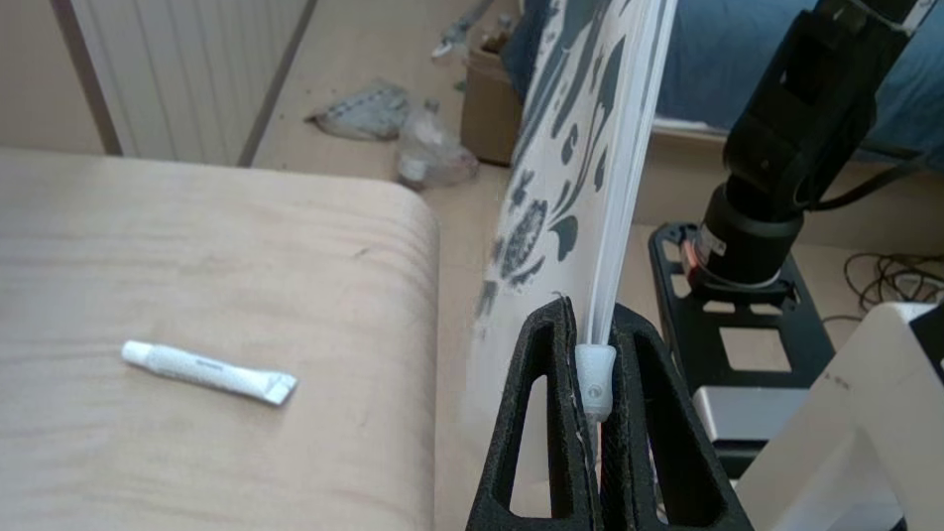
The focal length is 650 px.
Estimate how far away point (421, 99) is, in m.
1.855
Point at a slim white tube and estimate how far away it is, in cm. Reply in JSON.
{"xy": [208, 372], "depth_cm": 27.8}
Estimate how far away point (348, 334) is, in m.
0.317
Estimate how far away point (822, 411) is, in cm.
34.3
